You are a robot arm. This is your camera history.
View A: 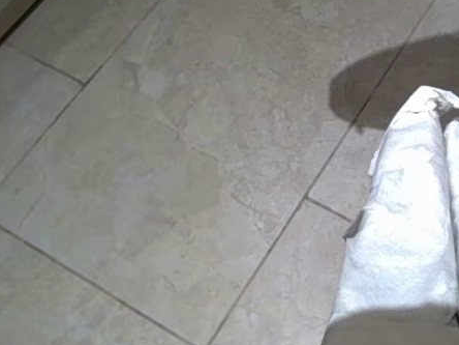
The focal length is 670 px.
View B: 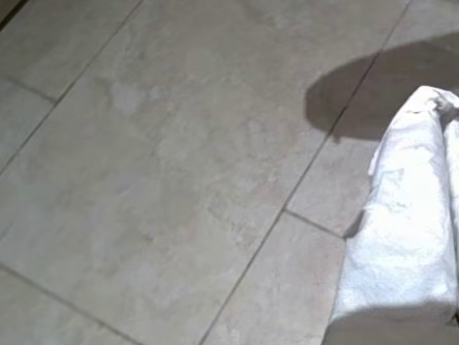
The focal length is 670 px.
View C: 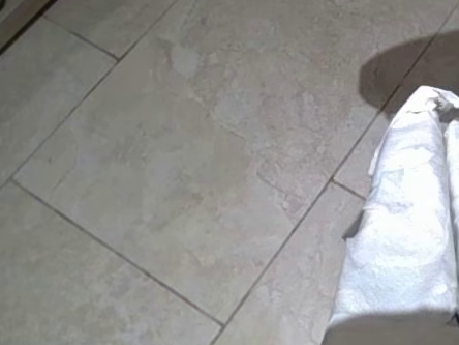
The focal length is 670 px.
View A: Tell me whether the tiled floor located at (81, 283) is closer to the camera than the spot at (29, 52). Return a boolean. true
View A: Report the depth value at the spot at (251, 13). 928 mm
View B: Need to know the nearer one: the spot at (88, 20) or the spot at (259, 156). the spot at (259, 156)
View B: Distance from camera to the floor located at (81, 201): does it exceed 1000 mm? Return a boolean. false
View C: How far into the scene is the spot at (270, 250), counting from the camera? 771 mm
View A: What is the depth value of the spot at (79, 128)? 904 mm
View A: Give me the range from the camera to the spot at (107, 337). 772 mm
